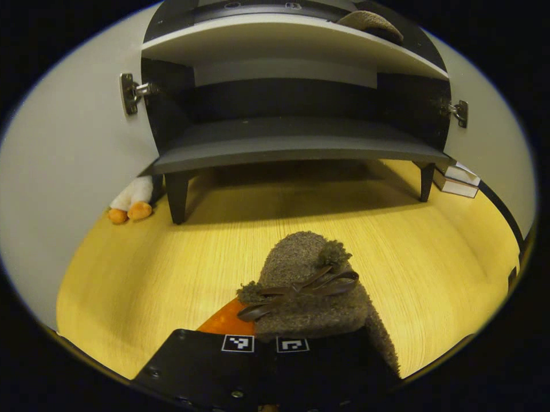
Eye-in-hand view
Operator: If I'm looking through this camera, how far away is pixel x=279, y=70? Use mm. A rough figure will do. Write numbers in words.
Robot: three hundred thirty millimetres
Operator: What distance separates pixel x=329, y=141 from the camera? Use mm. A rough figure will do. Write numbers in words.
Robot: two hundred seven millimetres
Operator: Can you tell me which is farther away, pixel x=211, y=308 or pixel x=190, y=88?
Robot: pixel x=190, y=88
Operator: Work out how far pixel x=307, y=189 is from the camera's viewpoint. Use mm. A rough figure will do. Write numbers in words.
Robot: three hundred thirty-one millimetres
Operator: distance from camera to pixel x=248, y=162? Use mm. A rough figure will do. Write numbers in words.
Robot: one hundred eighty-nine millimetres
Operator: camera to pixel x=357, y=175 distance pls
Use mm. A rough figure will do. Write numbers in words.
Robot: three hundred sixty-five millimetres
